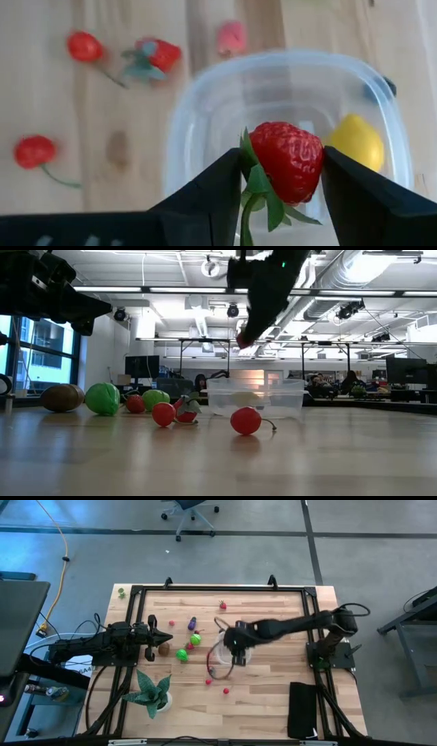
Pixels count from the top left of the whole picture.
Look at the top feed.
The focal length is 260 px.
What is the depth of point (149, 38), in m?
0.239
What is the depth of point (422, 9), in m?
0.262
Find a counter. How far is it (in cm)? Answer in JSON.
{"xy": [46, 97], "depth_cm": 22.7}
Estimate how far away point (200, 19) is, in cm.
24.1
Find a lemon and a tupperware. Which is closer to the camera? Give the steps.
Lemon: pixel (356, 143), depth ≈ 18.7 cm
Tupperware: pixel (198, 107), depth ≈ 22.5 cm
Depths: 18.7 < 22.5
Answer: lemon
